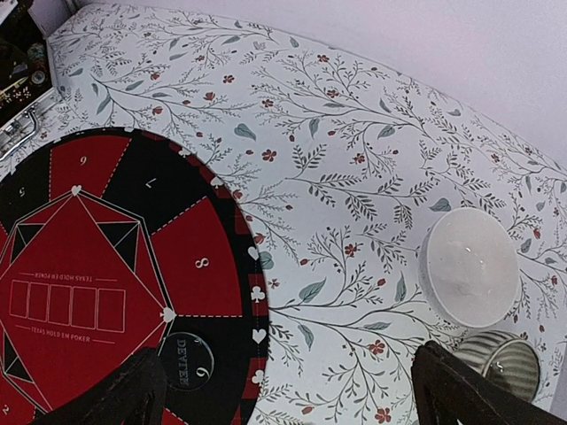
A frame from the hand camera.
In this image, the depth of the point at (342,301) is roughly 291mm.
The picture puts the point at (493,82) at a depth of 340mm.
From where the picture was taken, the point at (225,397) is about 249mm away.
Relative to the camera, the point at (166,318) sits at a depth of 275mm.
